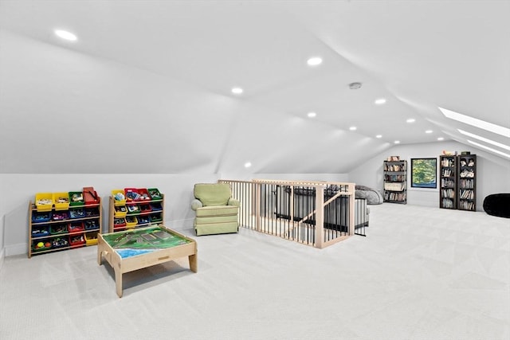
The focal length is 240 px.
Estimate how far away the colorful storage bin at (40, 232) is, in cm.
381.9
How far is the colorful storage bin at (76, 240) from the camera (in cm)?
408.6
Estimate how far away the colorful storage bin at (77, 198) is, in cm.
416.8
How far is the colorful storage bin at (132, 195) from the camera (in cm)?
470.7
